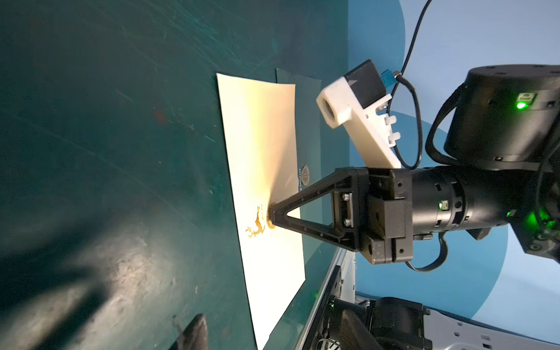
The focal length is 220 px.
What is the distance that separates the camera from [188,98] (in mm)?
126

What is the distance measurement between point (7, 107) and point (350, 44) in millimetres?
521

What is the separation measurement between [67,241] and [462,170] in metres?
0.260

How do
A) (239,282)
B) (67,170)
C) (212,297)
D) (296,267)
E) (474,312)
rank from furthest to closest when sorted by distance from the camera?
(474,312), (296,267), (239,282), (212,297), (67,170)

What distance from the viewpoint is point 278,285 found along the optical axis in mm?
234

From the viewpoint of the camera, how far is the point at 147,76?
10.5 centimetres

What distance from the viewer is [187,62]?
0.124m

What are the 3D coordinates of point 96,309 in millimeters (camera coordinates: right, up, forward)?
(-76, -52, 87)

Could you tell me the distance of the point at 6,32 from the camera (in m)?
0.067

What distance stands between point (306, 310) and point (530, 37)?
54.5cm

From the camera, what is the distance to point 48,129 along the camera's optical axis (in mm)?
75

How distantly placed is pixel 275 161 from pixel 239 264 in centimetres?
9.3

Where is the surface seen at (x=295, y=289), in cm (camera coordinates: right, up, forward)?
(1.9, -13.5, 27.4)

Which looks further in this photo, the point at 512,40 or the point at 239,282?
the point at 512,40

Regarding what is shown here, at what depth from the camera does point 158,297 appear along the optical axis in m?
0.111

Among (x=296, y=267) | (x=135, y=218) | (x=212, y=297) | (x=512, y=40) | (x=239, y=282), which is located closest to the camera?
(x=135, y=218)

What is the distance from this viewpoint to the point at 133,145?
10.0 centimetres

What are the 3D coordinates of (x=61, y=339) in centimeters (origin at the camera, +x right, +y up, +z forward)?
(-8.1, -5.7, 7.7)

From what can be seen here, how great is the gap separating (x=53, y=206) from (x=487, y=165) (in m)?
0.251

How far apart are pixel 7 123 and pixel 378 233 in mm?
205

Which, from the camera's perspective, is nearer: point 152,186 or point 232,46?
point 152,186

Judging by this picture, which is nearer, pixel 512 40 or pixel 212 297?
pixel 212 297

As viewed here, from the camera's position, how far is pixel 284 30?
221mm
